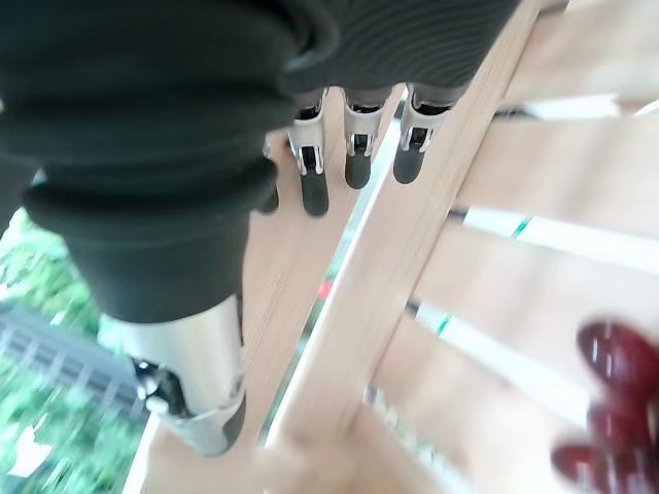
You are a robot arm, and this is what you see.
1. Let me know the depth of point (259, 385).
Approx. 19.8 centimeters.
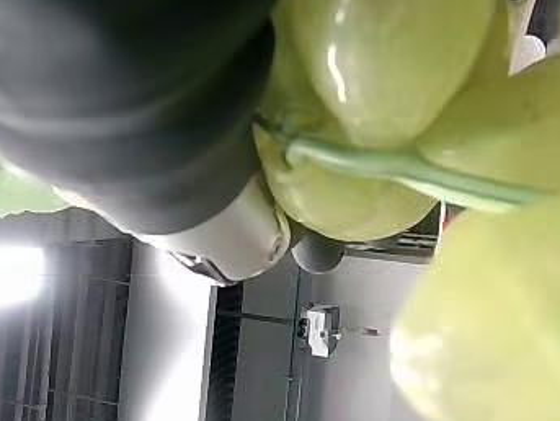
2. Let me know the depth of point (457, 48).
Approx. 6.3 centimeters.
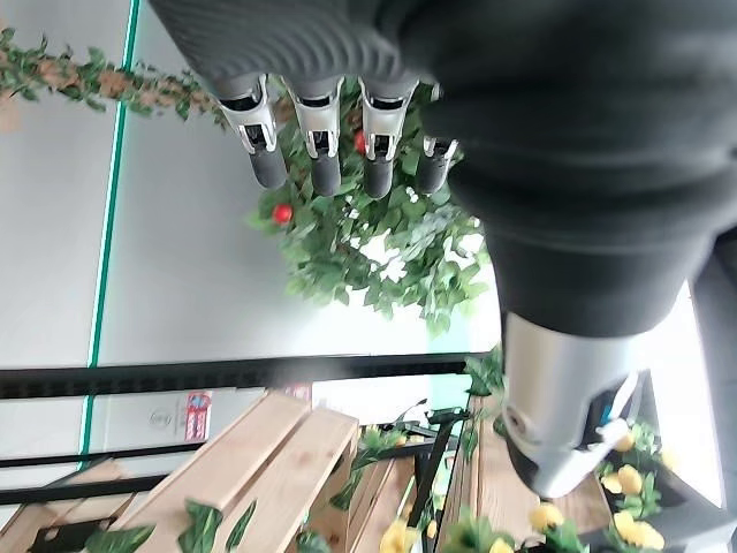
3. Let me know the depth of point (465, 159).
Approx. 6.4 centimeters.
